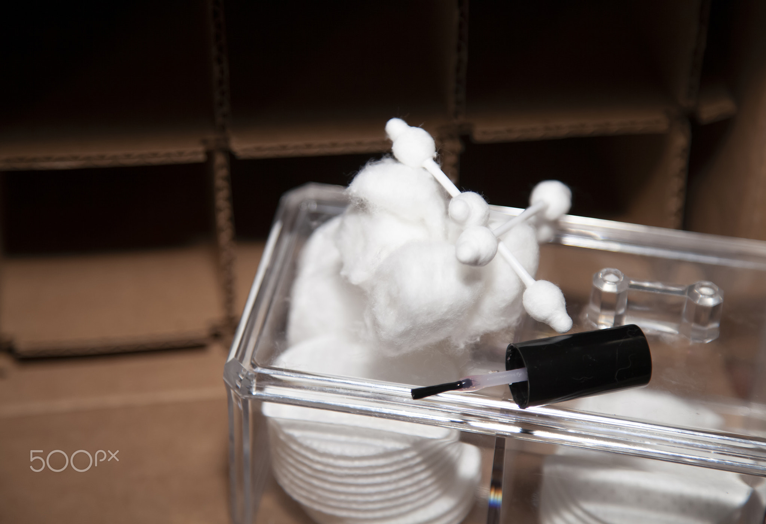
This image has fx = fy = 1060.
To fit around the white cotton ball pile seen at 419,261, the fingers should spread 0.06 meters.
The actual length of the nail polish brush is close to 0.06 meters.
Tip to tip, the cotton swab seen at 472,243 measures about 0.07 meters.
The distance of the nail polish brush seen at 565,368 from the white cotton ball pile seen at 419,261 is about 0.05 meters.
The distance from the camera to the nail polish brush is 0.26 meters.
